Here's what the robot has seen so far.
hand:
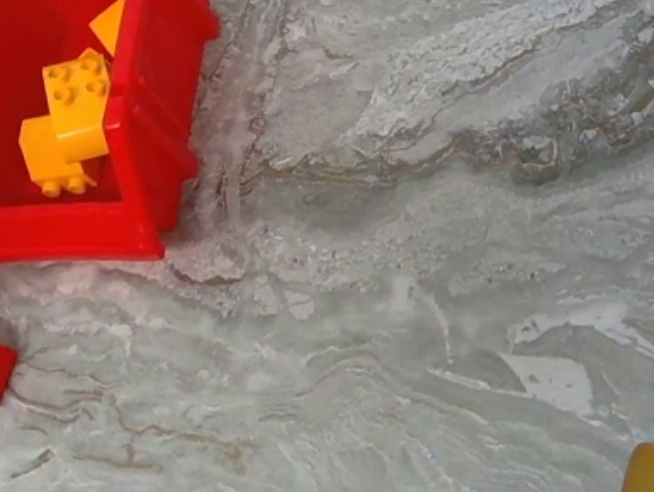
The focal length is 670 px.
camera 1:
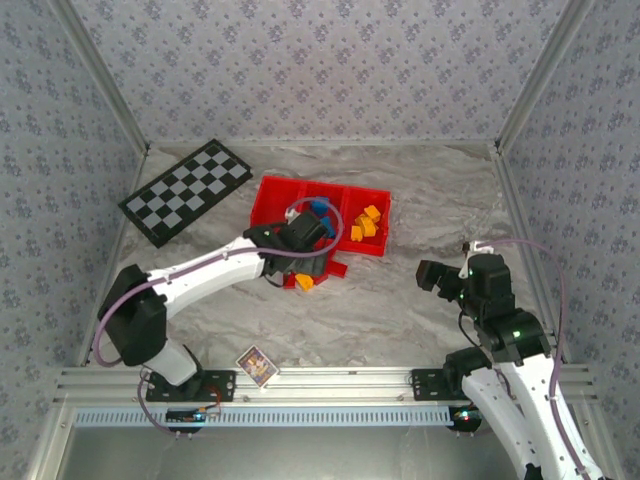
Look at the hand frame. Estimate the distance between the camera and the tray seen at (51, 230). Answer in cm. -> 30.4 cm.
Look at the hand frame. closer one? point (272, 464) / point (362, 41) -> Point (272, 464).
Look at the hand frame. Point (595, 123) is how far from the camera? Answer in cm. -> 29.8 cm.
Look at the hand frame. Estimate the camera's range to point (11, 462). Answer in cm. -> 31.2 cm.
